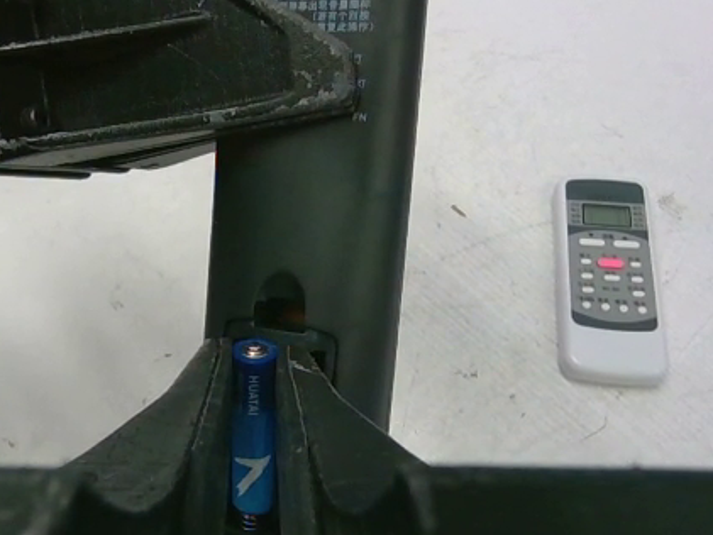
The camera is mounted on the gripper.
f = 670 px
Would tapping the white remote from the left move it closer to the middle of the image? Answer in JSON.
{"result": "no"}

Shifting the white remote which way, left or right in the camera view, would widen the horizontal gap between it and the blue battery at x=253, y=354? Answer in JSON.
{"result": "right"}

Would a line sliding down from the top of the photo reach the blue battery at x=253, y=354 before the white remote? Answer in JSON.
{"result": "no"}

